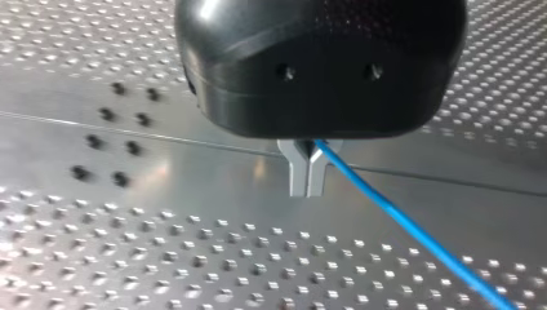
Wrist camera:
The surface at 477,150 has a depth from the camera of 35.3cm.
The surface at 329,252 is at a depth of 27.9cm.
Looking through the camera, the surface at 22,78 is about 34.1cm away.
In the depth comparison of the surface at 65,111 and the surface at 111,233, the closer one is the surface at 111,233.
